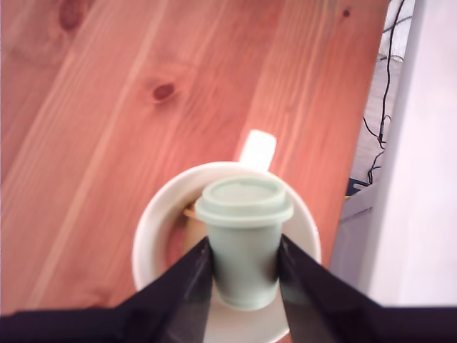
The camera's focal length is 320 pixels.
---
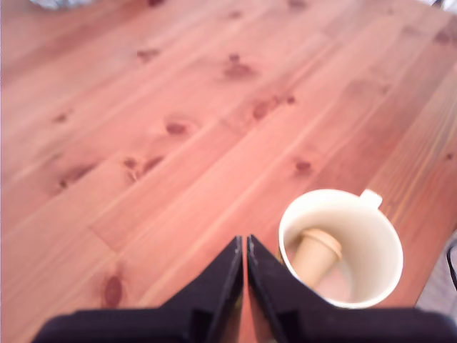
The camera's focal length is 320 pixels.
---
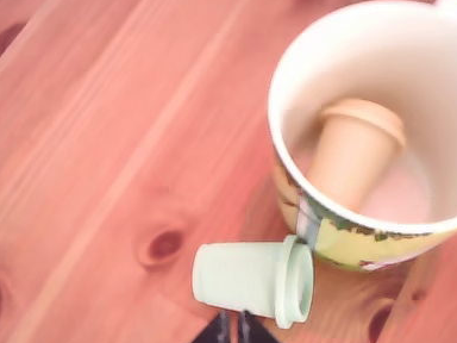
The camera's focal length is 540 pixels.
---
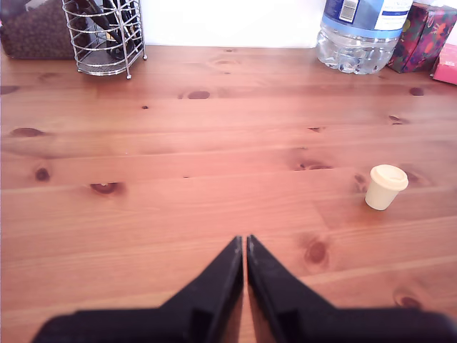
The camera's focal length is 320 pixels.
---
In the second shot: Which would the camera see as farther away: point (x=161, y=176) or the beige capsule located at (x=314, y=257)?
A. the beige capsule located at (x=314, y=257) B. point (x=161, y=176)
B
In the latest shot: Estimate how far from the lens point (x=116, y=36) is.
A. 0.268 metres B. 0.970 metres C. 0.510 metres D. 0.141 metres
C
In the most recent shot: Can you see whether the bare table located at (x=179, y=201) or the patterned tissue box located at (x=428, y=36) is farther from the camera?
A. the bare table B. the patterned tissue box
B
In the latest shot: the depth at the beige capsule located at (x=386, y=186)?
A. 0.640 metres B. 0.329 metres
B
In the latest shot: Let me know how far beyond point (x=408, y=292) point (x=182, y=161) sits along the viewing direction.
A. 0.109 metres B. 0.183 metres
A
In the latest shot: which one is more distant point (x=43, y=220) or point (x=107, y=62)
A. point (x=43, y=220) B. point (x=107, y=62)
B
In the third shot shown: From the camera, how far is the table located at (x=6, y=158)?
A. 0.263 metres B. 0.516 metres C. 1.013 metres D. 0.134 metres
A
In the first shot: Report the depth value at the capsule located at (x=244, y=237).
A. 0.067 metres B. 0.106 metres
B
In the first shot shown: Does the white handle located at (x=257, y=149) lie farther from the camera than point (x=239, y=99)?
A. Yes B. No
B
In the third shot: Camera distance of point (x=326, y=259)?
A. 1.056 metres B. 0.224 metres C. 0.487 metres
B
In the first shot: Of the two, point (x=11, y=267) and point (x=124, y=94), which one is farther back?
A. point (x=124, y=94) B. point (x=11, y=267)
A
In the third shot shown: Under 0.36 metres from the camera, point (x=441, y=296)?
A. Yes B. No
A
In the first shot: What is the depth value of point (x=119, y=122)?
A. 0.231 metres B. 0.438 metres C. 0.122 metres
A
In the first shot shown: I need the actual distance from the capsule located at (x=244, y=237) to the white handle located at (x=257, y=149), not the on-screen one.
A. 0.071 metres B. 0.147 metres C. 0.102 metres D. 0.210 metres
A
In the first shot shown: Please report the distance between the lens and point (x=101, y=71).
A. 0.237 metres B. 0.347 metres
A
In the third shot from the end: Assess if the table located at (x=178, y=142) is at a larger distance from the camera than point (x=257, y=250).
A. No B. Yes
B
